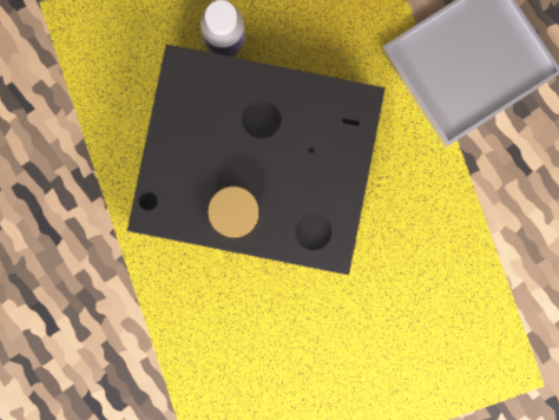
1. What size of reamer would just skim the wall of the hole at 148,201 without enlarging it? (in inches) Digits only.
0.7
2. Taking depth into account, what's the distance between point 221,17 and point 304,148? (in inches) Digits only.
5.8
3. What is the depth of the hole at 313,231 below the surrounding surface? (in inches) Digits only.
0.4
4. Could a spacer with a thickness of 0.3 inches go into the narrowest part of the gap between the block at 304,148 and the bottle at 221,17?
Yes
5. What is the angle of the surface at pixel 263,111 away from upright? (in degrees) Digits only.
89
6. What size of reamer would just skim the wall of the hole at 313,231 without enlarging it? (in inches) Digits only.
1.4
